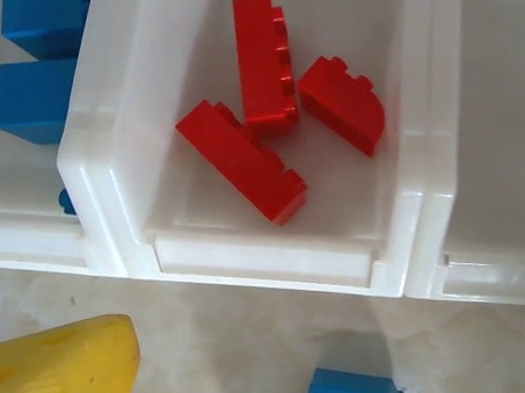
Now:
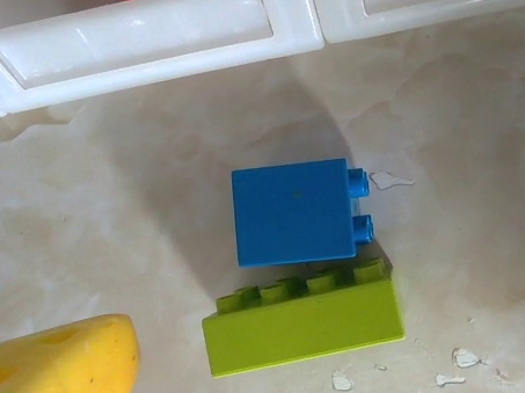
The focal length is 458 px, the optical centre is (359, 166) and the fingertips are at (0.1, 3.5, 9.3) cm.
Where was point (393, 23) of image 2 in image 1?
[457, 300]
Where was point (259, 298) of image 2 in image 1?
out of view
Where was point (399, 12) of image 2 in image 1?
[465, 295]
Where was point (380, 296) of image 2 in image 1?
out of view
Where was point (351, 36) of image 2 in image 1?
[425, 298]
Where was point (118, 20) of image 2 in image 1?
[257, 249]
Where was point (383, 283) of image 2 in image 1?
out of view
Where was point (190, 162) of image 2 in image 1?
[260, 339]
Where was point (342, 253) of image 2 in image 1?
out of view
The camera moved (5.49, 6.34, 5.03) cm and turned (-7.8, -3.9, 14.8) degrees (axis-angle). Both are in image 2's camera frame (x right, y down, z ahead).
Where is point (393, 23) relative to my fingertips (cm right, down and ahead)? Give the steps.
In image 1: (457, 300)
Lens distortion: small
With the camera's turn undone = (457, 300) rotated by (7.8, 3.9, -14.8) degrees = (510, 204)
Parallax in y = 204 - 23 = 181 px
Pixels from centre = 204 - 166 = 38 px
Depth = (focal length * move down - pixels from centre * move ahead) / parallax = (458 * 6.34 - 38 * 5.03) / 181 = (2903.72 - 191.14) / 181 = 2712.58 / 181 = 15.0 cm
Right of the camera = (x - centre x) * depth / focal length = (393 - 359) * 15.0 / 458 = 1.1 cm
Down from the camera = (y - centre y) * depth / focal length = (23 - 166) * 15.0 / 458 = -4.7 cm
Offset = (right, down, depth) - fingertips = (1.1, -4.7, 15.0) - (0.1, 3.5, 9.3) = (1.0, -8.2, 5.7) cm
Between the fingers? no
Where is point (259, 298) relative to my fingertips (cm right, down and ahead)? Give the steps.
In image 1: out of view, so can't triangulate
Depth by eye ≈ 16.4 cm
Right of the camera = (x - centre x) * depth / focal length = (259 - 359) * 16.4 / 458 = -3.6 cm
Down from the camera = (y - centre y) * depth / focal length = (298 - 166) * 16.4 / 458 = 4.7 cm
Offset = (right, down, depth) - fingertips = (-3.6, 4.7, 16.4) - (0.1, 3.5, 9.3) = (-3.7, 1.2, 7.1) cm
Between the fingers? no
